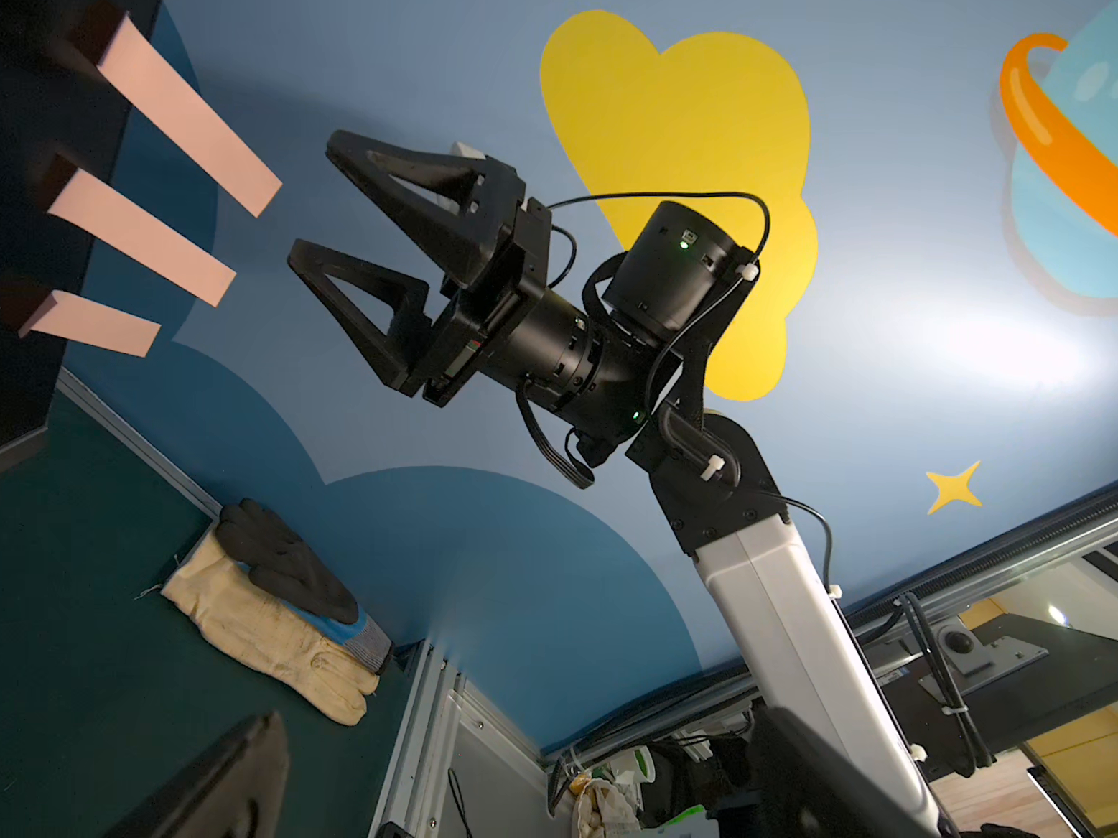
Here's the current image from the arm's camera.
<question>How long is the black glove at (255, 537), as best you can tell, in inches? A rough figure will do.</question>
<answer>About 7 inches.</answer>
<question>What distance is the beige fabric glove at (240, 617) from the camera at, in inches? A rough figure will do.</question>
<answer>About 19 inches.</answer>
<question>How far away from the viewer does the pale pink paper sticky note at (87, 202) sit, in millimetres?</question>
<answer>About 178 millimetres.</answer>
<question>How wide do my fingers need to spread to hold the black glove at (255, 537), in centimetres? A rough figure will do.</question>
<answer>About 7 centimetres.</answer>
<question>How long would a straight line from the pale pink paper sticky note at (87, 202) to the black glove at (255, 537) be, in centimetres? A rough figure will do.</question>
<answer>About 40 centimetres.</answer>
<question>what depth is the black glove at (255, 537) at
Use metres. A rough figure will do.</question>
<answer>About 0.51 metres.</answer>
